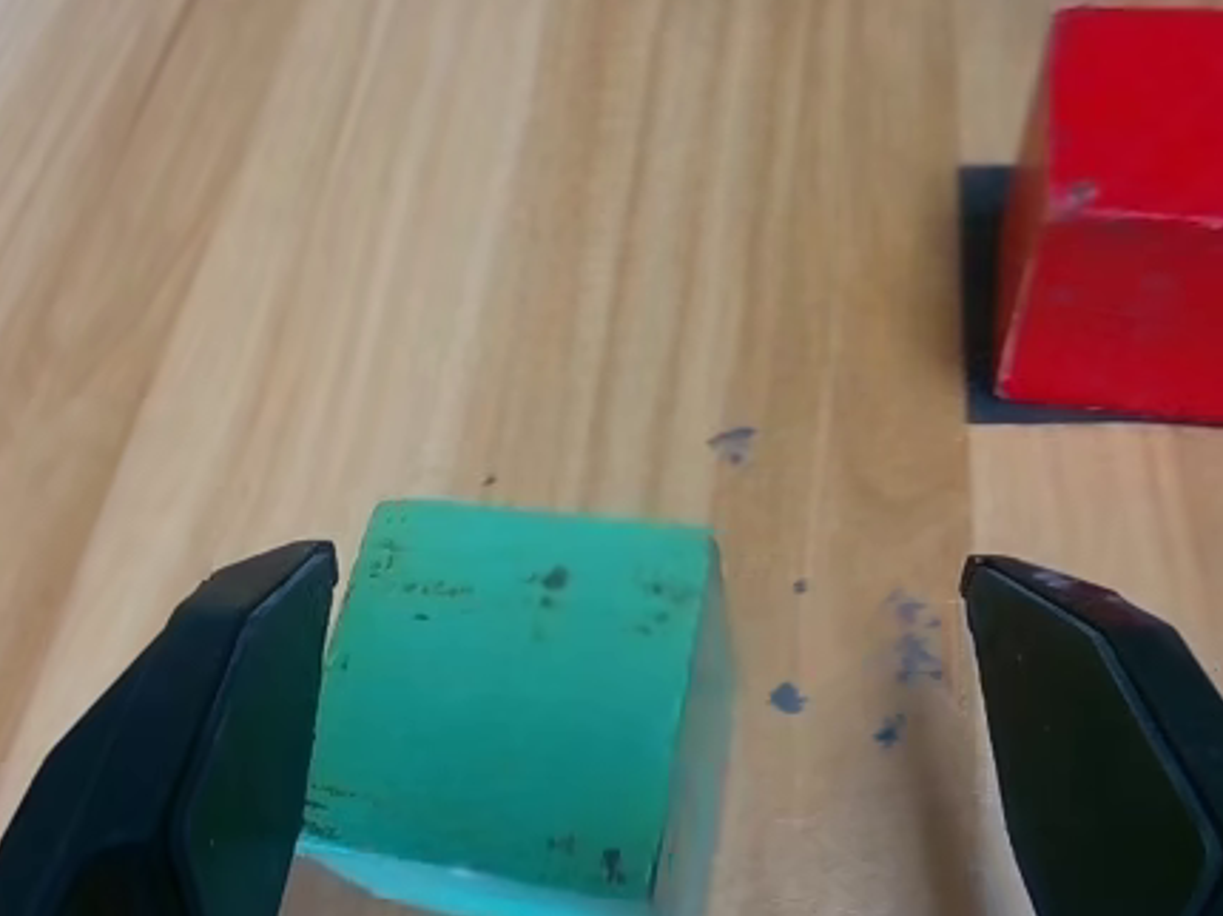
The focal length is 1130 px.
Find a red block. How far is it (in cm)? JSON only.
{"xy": [1207, 192], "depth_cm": 14.1}
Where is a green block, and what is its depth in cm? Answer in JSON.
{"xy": [524, 706], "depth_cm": 11.9}
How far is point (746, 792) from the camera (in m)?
0.153
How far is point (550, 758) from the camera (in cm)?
11.5
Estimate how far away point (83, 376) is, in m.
0.210
